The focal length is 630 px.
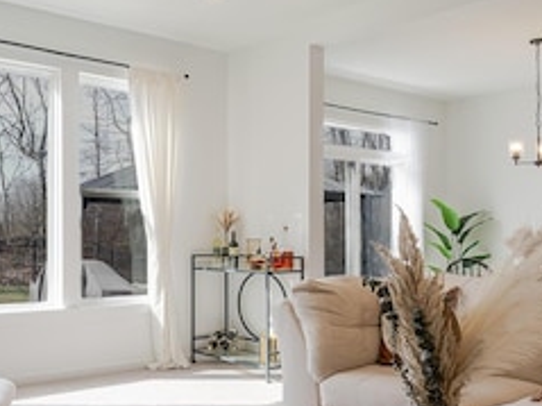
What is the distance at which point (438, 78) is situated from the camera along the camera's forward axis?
6992 mm

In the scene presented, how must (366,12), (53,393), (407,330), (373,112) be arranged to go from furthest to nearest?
(373,112)
(366,12)
(53,393)
(407,330)

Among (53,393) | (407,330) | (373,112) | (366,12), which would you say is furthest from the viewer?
(373,112)

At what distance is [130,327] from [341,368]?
2.39 metres

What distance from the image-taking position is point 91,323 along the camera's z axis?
15.2 ft

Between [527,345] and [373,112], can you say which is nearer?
[527,345]

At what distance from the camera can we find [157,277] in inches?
197

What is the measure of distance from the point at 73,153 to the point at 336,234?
3252 millimetres

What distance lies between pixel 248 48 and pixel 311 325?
10.8 ft

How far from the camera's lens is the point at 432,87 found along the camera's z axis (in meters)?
7.37

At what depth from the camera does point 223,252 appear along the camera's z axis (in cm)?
541

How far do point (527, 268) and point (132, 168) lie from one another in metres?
4.18

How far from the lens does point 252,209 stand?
5500 millimetres

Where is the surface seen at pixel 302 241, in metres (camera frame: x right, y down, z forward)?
(0.21, 0.31, 5.08)

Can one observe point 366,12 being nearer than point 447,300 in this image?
No

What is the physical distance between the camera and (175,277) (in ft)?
17.1

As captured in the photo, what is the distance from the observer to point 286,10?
4.87 metres

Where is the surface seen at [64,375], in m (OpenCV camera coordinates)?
(-1.53, 1.28, 4.43)

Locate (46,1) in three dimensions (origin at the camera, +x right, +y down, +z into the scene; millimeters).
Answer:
(-1603, -1425, 4345)

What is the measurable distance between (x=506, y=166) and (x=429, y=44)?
90.7 inches

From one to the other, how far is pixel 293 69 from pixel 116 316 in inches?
95.0

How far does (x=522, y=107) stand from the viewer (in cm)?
748

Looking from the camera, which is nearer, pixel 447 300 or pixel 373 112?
pixel 447 300
